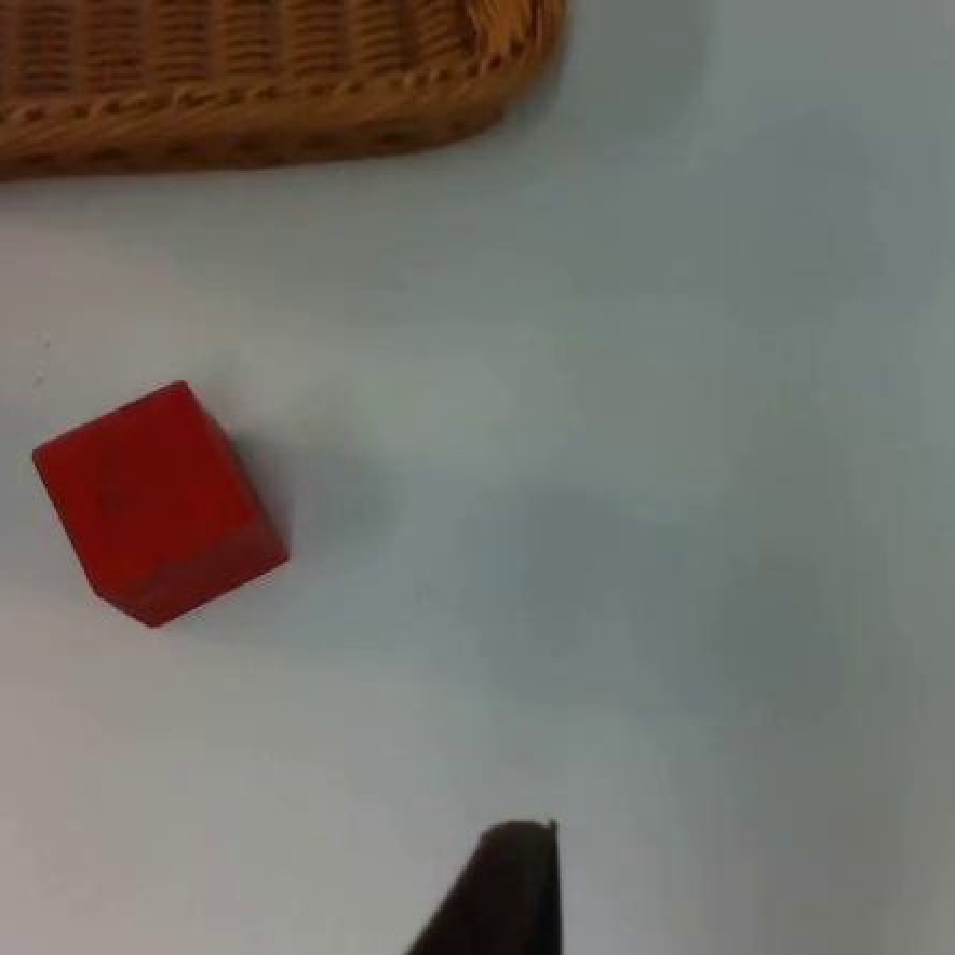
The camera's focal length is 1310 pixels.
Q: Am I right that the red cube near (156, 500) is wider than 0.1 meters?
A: no
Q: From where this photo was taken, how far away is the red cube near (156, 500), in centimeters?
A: 38.3 centimeters
